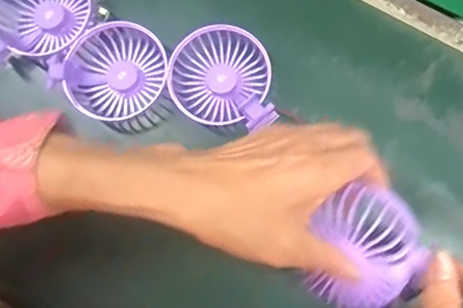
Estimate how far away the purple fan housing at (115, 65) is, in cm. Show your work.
Opposite edges: (63, 70), (167, 70)
Physical size ≈ 9.5 cm
Size in pixels = 167 − 63 = 104 px
Focal length ≈ 460 px
Depth = focal length × physical size / size in pixels = 460 × 9.5 / 104 = 42.0 cm
